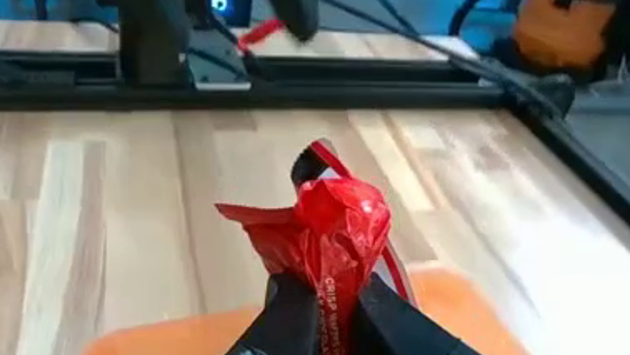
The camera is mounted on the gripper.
1. Please determine how far apart the spot at pixel <474, 7> and the red candy located at <330, 254> are. I need it in meters. Digits only.
3.34
2. Please determine how far apart the spot at pixel <605, 142> and the spot at pixel <597, 54> are. I need it in meters. Digits only.
0.61
3. Please determine how far apart the spot at pixel <257, 290> and the spot at pixel <549, 19> are. I need it in meters. Digits only.
2.78
